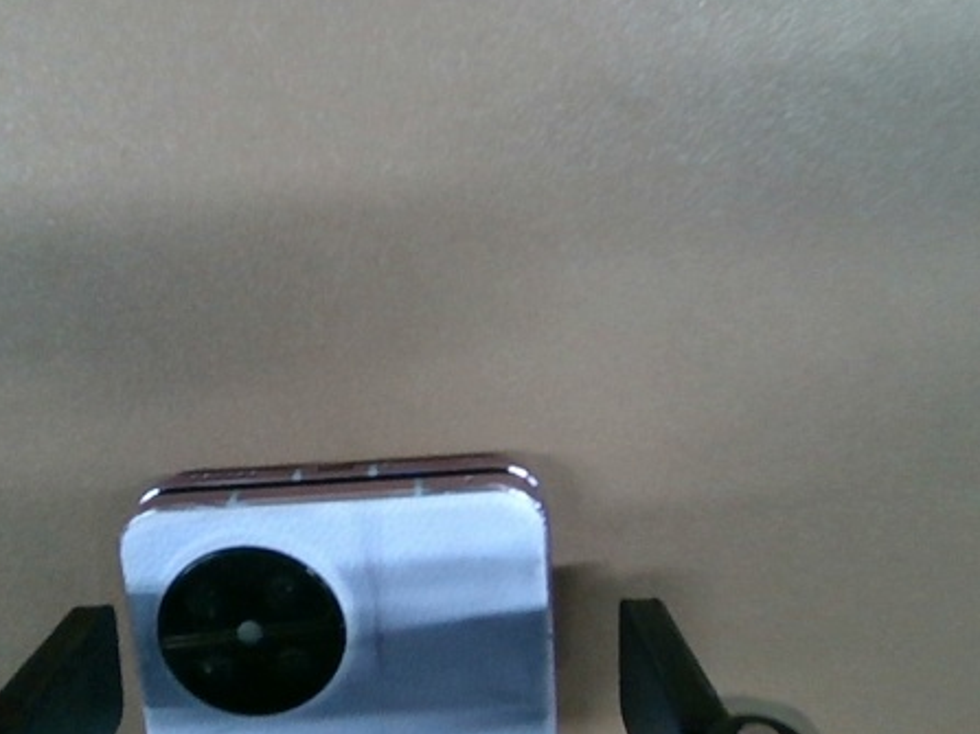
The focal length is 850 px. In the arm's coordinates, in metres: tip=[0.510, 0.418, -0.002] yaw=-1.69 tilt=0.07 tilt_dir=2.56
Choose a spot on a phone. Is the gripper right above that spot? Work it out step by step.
Phone: pixel (345, 656)
Going straight down, the gripper lands at: (370, 616)
Offset right in the picture ≈ -0.003 m
Offset up in the picture ≈ 0.005 m (measured in the arm's xy plane; from this camera angle, the point appears below the landing spot)
Picture right, in the arm's axes = (cos(yaw), sin(yaw)) = (cos(-1.69), sin(-1.69)) = (-0.119, -0.993)
Picture up, in the arm's axes = (-sin(yaw), cos(yaw)) = (0.993, -0.119)
Move = offset right × picture right + offset up × picture up = -0.003 × (-0.119, -0.993) + 0.005 × (0.993, -0.119) = (0.005, 0.002) m
Goal = tip + move = (0.510, 0.418) + (0.005, 0.002) = (0.515, 0.420) m
Distance to move = √(0.005² + 0.002²) = 0.005 m
Lined up (within 0.02 m)? 0.005 < 0.02, so yes
